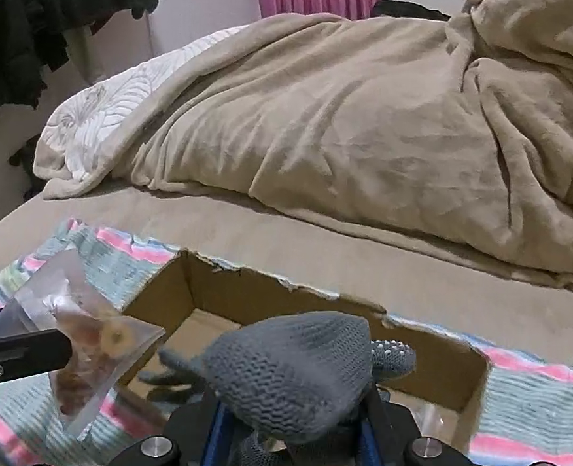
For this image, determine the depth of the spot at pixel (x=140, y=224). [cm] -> 56.4 centimetres from the camera.
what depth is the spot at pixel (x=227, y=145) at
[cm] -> Roughly 54.1 centimetres.
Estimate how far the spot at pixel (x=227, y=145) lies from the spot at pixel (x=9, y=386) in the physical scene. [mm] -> Looks like 403 millimetres.
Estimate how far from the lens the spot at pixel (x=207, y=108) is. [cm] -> About 58.1 centimetres from the camera.
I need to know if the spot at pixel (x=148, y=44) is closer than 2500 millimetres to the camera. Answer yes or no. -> yes
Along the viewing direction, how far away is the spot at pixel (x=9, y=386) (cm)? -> It's roughly 30.7 centimetres from the lens.
